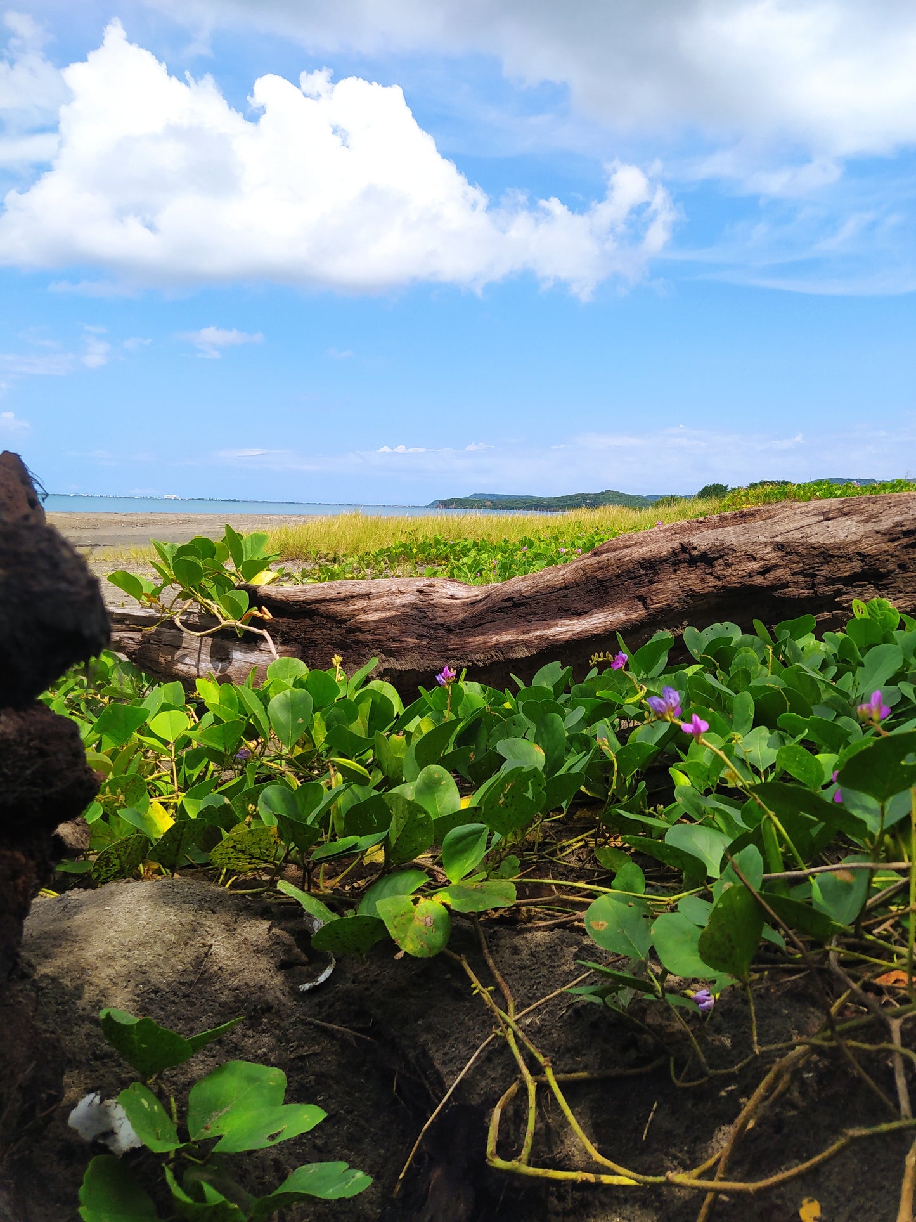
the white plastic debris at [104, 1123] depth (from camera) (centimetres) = 52.6
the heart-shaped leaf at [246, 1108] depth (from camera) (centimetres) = 50.0
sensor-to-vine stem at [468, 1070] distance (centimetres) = 56.3
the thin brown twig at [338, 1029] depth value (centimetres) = 60.1
